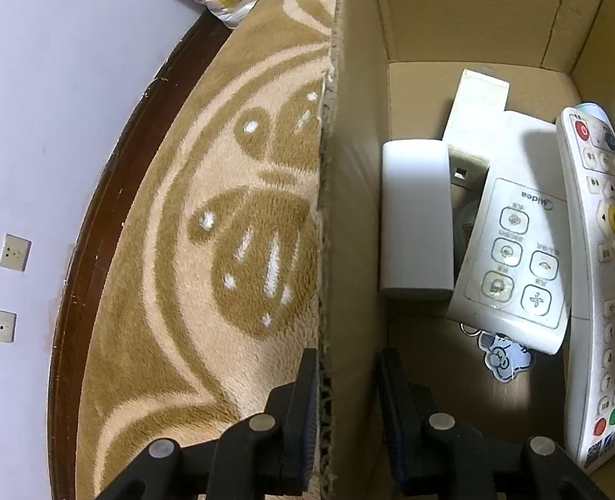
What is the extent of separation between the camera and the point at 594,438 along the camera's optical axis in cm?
7.2

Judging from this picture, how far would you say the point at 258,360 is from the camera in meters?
0.192

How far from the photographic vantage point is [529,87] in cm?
16.3

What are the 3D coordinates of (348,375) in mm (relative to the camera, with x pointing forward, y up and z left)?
(76, -30, -9)

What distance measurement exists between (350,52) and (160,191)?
0.217m

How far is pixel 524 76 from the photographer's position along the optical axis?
16.5 cm

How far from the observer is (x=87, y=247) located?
86.2 cm

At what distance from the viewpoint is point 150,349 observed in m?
0.221

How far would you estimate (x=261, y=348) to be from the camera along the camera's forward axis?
0.635 feet

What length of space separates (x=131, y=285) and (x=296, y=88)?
0.657 feet

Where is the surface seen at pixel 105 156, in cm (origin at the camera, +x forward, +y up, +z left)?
(86.6, 29.6, 63.1)

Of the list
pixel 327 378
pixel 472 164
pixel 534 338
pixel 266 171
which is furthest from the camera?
pixel 266 171

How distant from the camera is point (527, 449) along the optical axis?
0.054 m

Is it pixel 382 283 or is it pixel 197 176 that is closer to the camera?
pixel 382 283

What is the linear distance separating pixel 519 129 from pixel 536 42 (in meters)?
0.096

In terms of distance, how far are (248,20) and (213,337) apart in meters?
0.323

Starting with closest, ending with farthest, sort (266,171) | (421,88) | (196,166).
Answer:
(421,88) < (266,171) < (196,166)

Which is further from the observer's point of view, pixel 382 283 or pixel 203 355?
pixel 203 355

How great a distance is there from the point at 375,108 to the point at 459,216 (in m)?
0.060

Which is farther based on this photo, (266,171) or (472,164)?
(266,171)

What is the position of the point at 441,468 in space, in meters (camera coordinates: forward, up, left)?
(0.058, -0.049, -0.029)

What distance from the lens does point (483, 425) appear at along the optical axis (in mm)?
129

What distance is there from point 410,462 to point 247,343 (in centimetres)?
15.0
